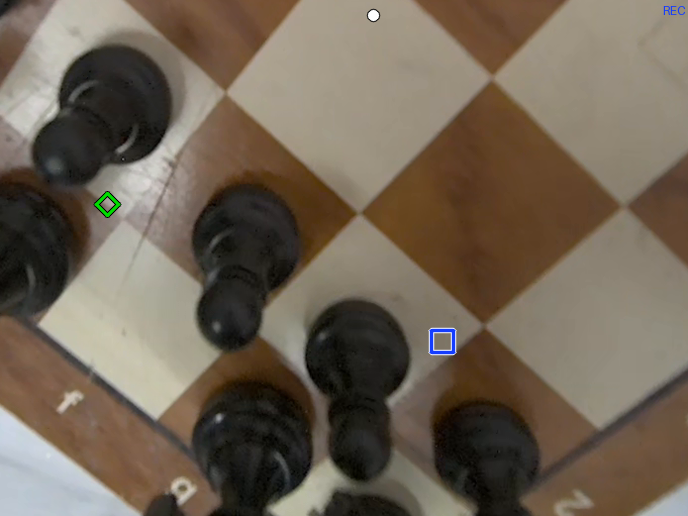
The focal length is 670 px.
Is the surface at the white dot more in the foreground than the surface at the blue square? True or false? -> true
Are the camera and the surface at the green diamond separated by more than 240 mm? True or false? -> false
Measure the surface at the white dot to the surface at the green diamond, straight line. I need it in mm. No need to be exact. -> 47
